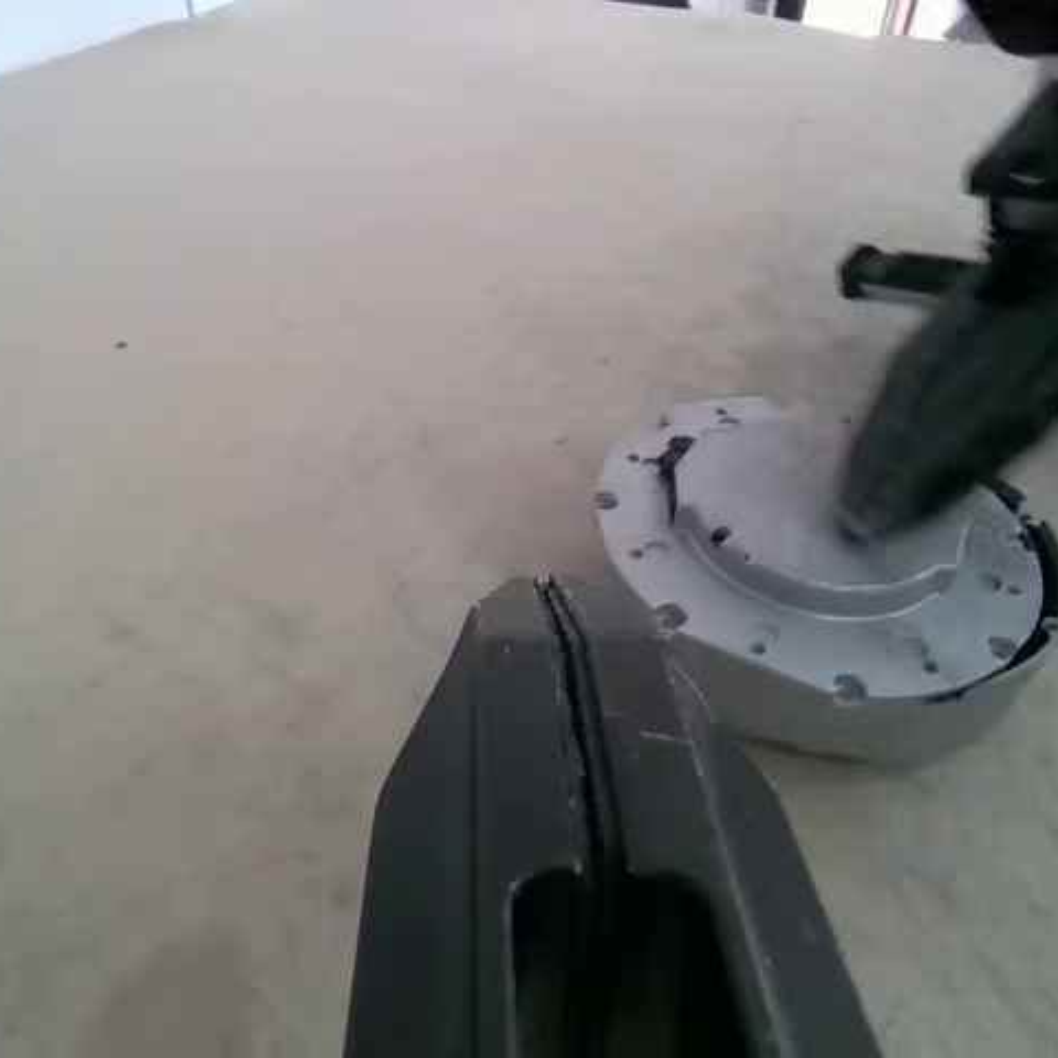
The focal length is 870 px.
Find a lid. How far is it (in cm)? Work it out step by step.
Position in the image: (832, 591)
Edge pixels: (595, 503), (1034, 669)
Apparent size = √((1034 − 595)² + (669 − 503)²) = 469 px
Physical size ≈ 9.1 cm
Depth = focal length × physical size ÷ apparent size = 870 × 9.1 ÷ 469 = 16.9 cm
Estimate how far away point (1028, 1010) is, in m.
0.141
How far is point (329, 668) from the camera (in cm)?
19.5
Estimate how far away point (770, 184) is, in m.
0.404
